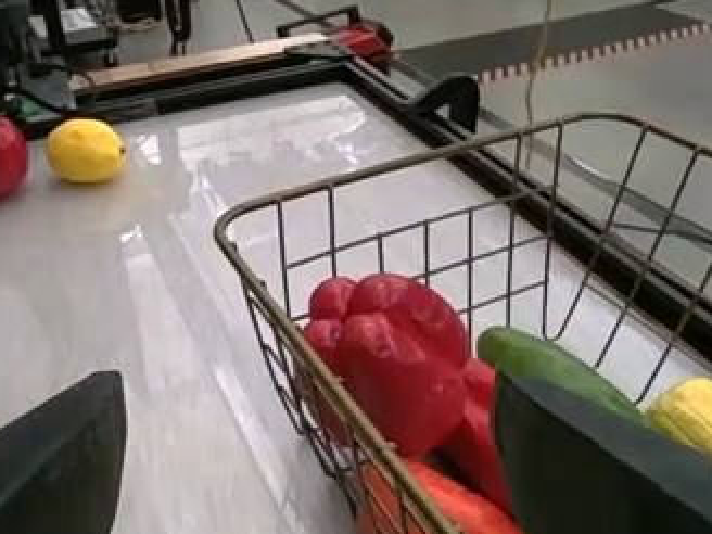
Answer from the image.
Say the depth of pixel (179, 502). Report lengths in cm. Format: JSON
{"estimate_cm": 32.0}

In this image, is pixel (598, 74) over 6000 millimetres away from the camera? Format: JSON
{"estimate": false}

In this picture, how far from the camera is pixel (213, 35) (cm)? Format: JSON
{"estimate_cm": 321.6}

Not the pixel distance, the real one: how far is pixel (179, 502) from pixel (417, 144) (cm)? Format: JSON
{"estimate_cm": 40.4}

